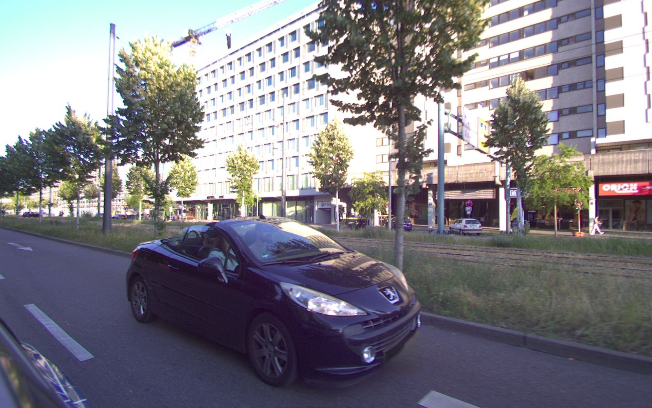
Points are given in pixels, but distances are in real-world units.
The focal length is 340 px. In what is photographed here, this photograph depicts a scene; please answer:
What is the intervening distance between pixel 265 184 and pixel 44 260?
48444 millimetres

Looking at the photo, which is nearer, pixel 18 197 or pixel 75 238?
pixel 75 238

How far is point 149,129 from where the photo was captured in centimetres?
1352

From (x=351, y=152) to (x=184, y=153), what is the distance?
1078cm

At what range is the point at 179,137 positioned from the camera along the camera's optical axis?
499 inches

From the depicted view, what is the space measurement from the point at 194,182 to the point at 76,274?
92.0 feet

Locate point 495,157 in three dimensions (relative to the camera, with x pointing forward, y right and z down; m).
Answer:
(15.48, 7.99, -2.03)

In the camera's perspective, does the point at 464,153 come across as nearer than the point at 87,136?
No

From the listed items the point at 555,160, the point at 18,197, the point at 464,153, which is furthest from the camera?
the point at 464,153

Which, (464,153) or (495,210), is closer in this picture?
(495,210)

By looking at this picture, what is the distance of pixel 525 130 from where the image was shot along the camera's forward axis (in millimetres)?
14807

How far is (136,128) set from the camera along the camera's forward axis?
11595mm

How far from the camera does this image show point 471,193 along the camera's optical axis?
119ft

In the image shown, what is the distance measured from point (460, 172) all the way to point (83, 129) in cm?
3207

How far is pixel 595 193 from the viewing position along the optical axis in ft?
96.0

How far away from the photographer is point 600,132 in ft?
133

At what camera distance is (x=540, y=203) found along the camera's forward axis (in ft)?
85.9

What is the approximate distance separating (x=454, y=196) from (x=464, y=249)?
26796mm

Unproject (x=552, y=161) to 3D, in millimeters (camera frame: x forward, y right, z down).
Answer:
(26112, 17824, -3113)

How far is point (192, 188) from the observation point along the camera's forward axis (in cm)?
3477

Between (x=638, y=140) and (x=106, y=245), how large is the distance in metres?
43.1

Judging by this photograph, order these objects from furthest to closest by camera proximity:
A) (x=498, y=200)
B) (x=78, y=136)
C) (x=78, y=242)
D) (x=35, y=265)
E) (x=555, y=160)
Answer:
(x=498, y=200) → (x=555, y=160) → (x=78, y=136) → (x=78, y=242) → (x=35, y=265)

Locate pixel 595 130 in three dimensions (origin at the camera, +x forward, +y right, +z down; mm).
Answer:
(38315, 31091, -7904)
